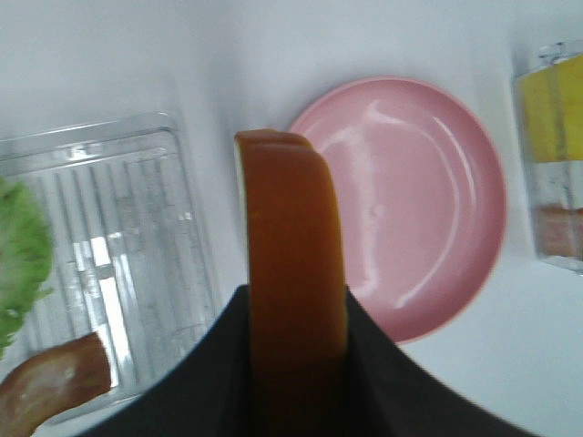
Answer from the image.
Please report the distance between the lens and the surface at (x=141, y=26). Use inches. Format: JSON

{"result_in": 13.0}

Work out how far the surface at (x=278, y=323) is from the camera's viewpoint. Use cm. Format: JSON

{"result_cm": 8.1}

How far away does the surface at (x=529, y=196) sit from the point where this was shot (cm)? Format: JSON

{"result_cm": 42.1}

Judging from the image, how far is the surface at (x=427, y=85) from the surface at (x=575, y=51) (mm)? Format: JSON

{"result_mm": 124}

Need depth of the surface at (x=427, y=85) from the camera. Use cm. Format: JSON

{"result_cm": 35.3}

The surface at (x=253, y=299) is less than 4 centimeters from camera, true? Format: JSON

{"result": false}

